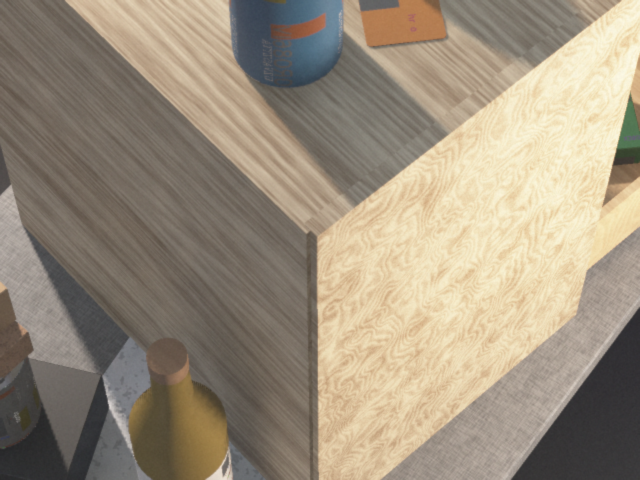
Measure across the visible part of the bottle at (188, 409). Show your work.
Real size ≈ 7.3 cm
Endpoints: (129, 416), (223, 406)
Size in pixels = sqrt((223 - 129)^2 + (416 - 406)^2) = 95 px
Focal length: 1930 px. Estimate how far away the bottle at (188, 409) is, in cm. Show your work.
Distance from the camera = focal length * real size / size in pixels = 1930 * 7.3 / 95 = 148.3 cm
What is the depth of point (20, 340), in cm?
150.0
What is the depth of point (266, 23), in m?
1.205
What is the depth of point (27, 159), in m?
1.639
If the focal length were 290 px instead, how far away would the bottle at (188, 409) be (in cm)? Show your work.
Distance from the camera = focal length * real size / size in pixels = 290 * 7.3 / 95 = 22.3 cm
